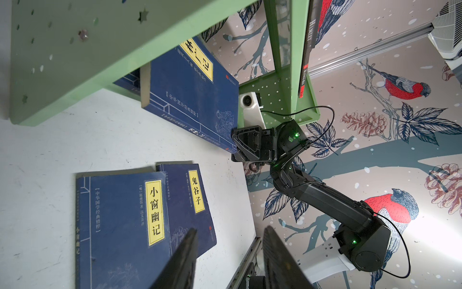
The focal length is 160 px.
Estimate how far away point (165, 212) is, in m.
0.298
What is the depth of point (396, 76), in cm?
72.6
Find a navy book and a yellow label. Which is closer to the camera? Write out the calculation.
Navy book: pixel (122, 234), depth ≈ 22.3 cm
Yellow label: pixel (198, 201), depth ≈ 38.2 cm
Comparison: 22.3 < 38.2
Answer: navy book
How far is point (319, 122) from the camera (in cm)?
81.2
